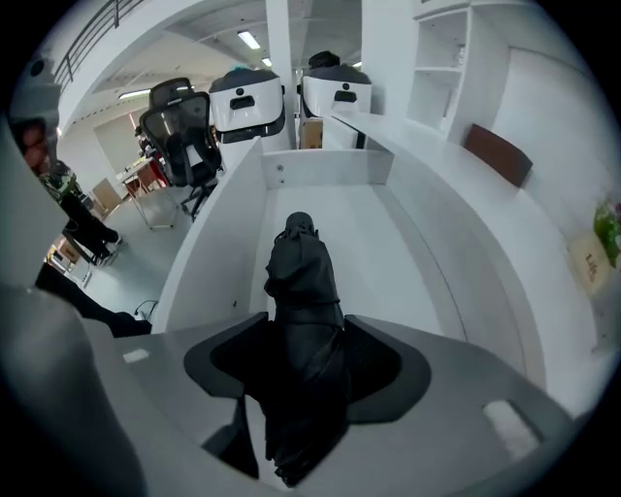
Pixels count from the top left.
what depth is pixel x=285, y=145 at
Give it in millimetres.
1028 millimetres
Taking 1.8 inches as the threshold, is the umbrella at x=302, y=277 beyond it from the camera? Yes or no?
yes
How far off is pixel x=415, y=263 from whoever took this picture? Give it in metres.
0.197 metres
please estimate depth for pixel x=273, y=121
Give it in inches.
33.2 inches
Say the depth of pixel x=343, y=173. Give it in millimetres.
301 millimetres
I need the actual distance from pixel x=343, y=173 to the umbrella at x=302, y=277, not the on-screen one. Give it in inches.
10.8 inches
